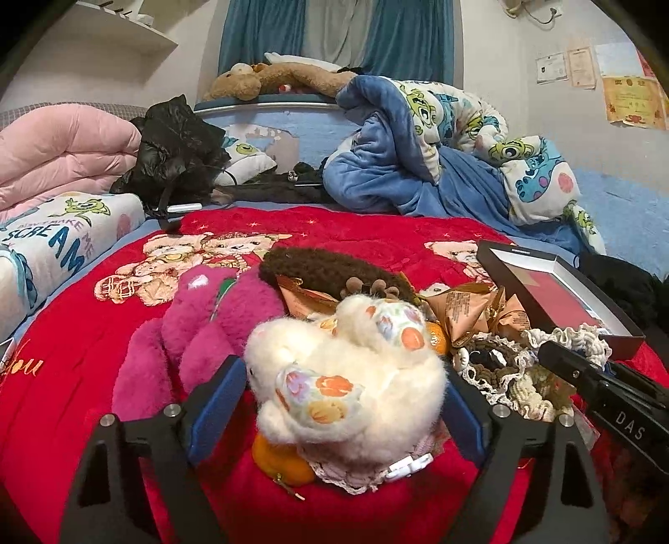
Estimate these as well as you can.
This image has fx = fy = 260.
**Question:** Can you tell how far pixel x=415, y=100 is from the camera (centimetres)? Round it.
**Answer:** 68 cm

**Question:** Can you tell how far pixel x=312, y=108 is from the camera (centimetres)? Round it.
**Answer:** 104 cm

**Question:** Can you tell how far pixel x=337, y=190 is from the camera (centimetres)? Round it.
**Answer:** 78 cm

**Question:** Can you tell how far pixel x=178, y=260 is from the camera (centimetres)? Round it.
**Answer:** 34 cm

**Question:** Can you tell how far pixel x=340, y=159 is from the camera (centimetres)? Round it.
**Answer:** 82 cm

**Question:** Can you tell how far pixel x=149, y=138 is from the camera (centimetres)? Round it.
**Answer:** 63 cm

